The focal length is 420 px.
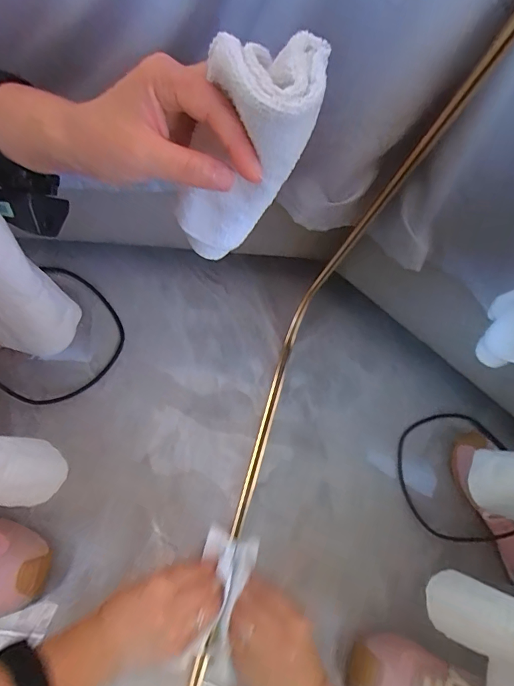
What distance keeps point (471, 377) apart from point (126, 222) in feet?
1.622

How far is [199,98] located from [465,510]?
0.611m

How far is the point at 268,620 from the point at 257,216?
1.148 ft

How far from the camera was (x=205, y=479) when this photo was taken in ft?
1.589

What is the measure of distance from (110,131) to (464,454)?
0.596m

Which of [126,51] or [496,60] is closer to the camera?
[496,60]

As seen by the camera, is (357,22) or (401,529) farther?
(401,529)

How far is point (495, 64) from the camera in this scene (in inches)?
9.55

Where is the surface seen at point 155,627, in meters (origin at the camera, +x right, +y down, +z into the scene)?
(-0.084, 0.235, 0.345)

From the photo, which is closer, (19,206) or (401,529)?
(19,206)

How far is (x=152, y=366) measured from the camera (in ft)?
1.769

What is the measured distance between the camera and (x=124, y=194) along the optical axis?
0.424 meters

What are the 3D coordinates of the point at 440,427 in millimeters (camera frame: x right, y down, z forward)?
(275, 126, 624)

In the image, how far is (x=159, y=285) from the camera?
0.574m

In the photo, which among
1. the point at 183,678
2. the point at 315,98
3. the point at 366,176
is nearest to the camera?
the point at 315,98

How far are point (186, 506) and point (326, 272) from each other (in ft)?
1.009

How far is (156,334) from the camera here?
0.552 metres

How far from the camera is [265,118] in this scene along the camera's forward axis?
20.1cm

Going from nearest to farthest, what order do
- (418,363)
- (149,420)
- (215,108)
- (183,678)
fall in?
1. (215,108)
2. (183,678)
3. (149,420)
4. (418,363)

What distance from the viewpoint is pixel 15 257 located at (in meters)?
0.312

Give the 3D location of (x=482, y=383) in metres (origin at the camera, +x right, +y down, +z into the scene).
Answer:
(0.310, 0.055, 0.574)

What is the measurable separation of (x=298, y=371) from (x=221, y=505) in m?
0.190

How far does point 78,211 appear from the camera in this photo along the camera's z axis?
1.525 feet
